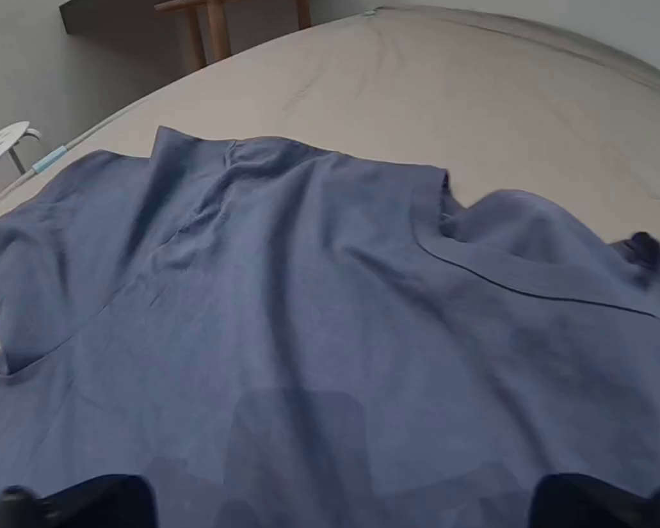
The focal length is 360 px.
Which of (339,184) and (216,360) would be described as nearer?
(216,360)

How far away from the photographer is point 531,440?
11.6cm

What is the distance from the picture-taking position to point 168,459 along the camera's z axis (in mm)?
117

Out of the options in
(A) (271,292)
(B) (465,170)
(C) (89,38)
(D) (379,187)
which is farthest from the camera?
(C) (89,38)

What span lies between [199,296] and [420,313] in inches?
4.36

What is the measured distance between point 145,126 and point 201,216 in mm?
238

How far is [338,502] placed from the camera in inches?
4.37

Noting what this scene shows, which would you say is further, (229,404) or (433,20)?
(433,20)

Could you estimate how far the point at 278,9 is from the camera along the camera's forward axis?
1.240 metres

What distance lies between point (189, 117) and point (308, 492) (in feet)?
1.258

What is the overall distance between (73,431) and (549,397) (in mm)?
209

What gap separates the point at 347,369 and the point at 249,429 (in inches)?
1.94

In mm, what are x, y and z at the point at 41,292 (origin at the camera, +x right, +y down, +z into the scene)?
(-186, 13, 186)

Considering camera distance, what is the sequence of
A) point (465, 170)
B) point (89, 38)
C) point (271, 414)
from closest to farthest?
point (271, 414) → point (465, 170) → point (89, 38)

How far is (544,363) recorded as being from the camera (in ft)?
0.451

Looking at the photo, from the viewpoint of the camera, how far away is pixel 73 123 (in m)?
1.308

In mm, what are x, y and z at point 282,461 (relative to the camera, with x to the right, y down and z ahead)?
(-18, 71, 118)

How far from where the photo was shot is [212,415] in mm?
131

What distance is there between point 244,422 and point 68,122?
1.765m

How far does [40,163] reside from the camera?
0.356 m

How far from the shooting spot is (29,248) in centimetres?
21.2

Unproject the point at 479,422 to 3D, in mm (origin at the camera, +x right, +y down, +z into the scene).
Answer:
(60, 63, 127)

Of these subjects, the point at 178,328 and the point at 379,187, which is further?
the point at 379,187
